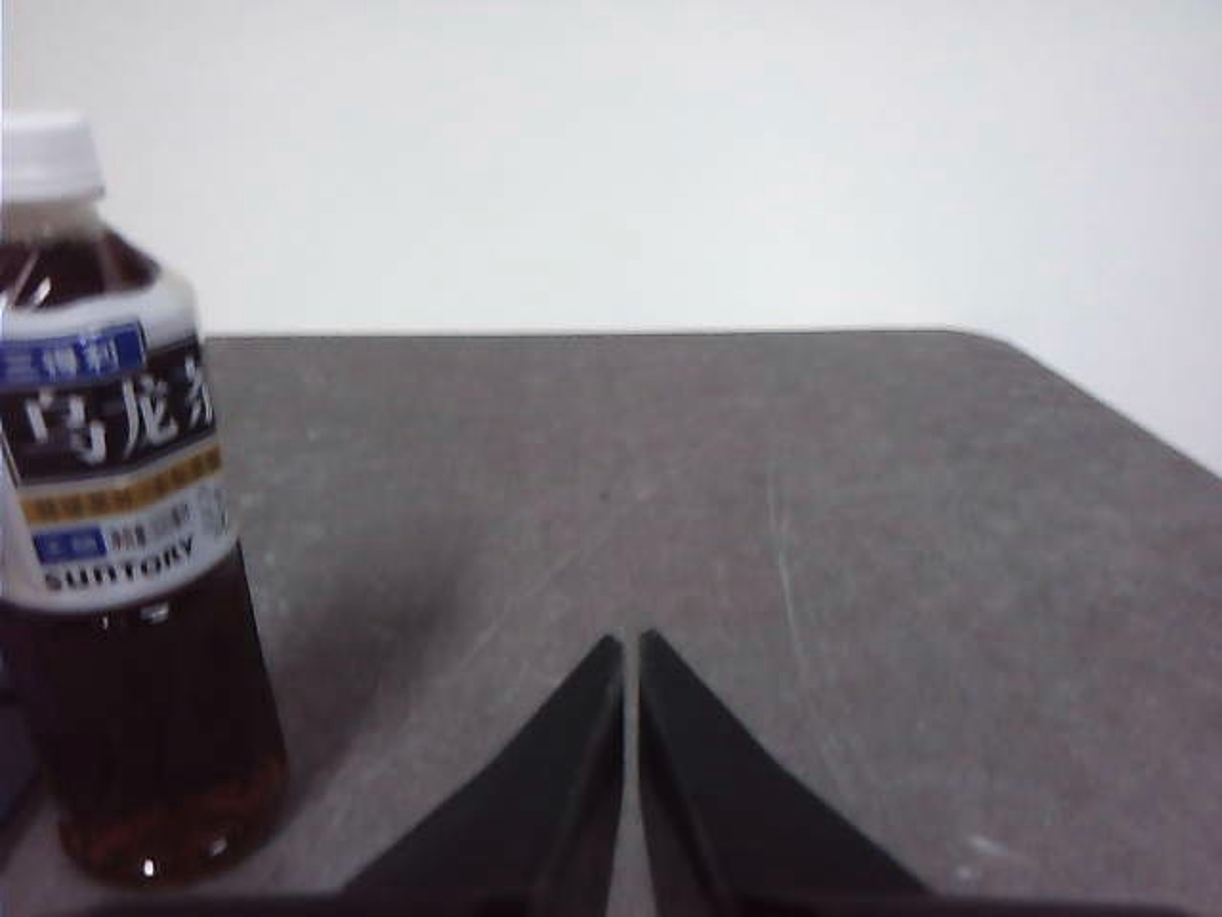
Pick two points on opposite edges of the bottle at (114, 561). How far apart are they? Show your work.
Real span ≈ 20.3 cm
Edges: (23, 116), (179, 879)
Span in the image = √((179 − 23)² + (879 − 116)²) = 779 px
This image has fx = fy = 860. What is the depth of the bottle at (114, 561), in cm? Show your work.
Depth = focal length × real span ÷ span in the image = 860 × 20.3 ÷ 779 = 22.4 cm
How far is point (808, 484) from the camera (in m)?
0.48
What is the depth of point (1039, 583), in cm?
40.3
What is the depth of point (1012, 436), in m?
0.56
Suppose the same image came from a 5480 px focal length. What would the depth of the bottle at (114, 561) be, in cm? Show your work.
Depth = focal length × real span ÷ span in the image = 5480 × 20.3 ÷ 779 = 142.8 cm
